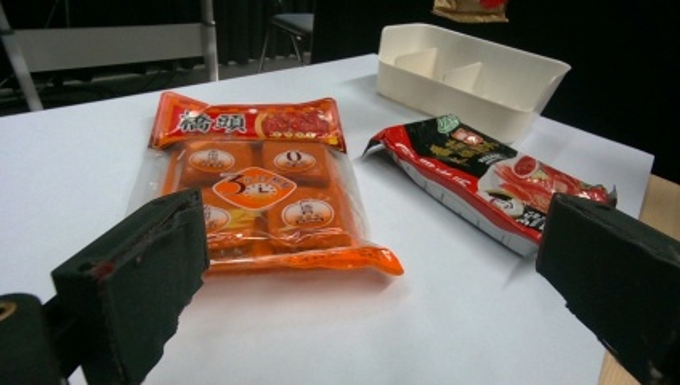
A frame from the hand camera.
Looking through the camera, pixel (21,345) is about 4.6 centimeters away.
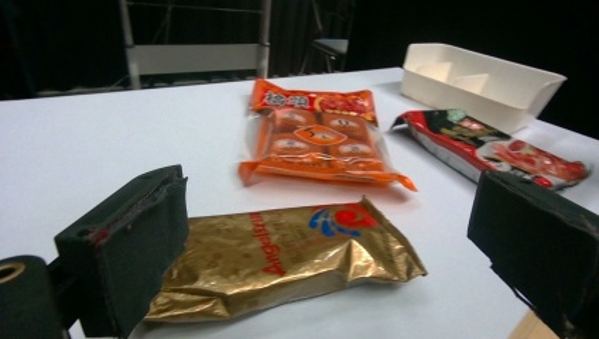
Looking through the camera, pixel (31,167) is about 27.1 centimeters away.
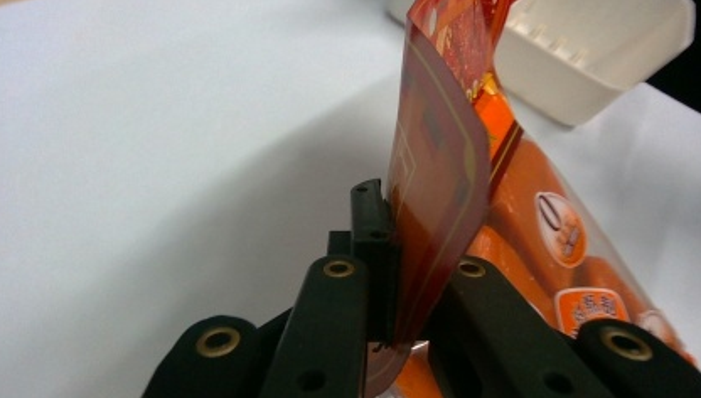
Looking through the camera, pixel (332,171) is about 22.8 centimeters away.
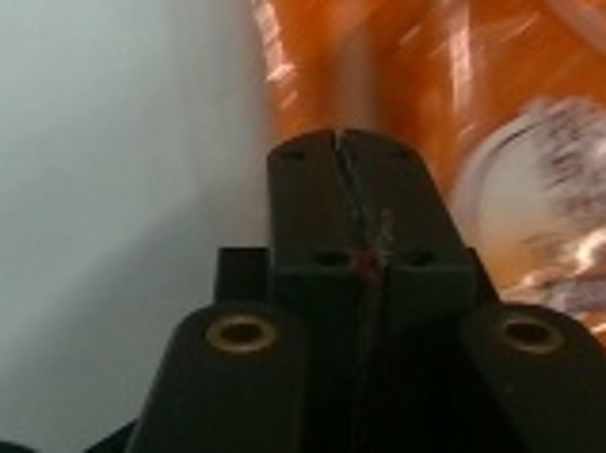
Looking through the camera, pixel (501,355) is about 6.9 centimeters away.
